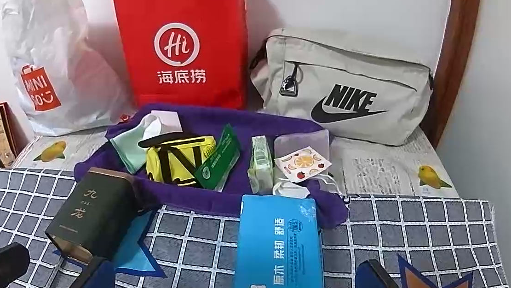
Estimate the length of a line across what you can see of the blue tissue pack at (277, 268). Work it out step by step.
Physical size ≈ 8.7 cm
Edges: (234, 266), (323, 271)
Size in the image = sqrt((323 - 234)^2 + (271 - 266)^2) = 89 px
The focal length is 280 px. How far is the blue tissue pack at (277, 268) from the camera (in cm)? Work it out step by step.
Depth = focal length * physical size / size in the image = 280 * 8.7 / 89 = 27.4 cm
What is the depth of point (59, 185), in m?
0.412
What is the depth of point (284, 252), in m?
0.273
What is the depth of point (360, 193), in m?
0.412
